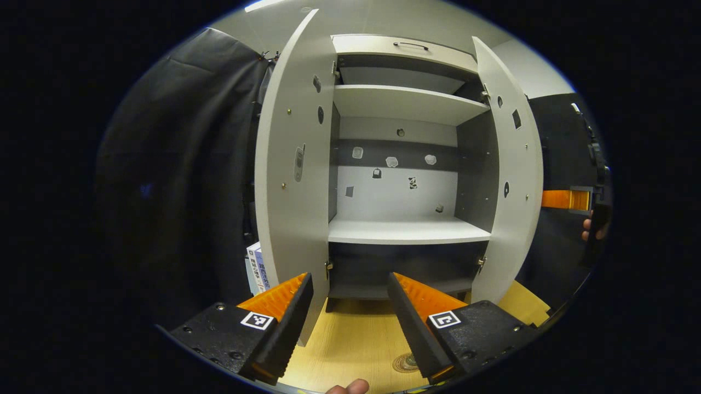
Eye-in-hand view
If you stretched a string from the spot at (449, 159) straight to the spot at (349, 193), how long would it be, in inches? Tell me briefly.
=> About 17.5 inches apart.
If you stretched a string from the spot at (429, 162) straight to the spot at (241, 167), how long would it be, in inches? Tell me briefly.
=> About 31.2 inches apart.
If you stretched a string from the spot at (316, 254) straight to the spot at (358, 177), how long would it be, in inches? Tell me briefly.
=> About 16.9 inches apart.
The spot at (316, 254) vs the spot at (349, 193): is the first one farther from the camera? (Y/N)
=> N
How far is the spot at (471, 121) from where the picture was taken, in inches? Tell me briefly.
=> Around 18.4 inches.
